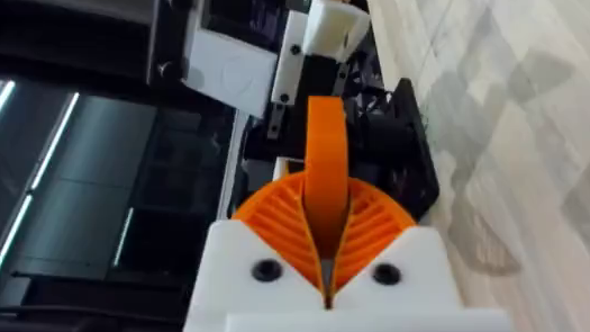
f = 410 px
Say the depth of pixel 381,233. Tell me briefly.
Close to 0.5 feet.
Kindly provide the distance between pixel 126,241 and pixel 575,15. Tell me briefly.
Roughly 10.4 feet in a straight line.
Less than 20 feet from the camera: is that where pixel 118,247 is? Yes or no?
yes
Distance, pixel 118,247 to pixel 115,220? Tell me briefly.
About 0.7 feet, straight-line.
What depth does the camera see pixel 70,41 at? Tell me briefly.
Estimated at 9.9 feet.
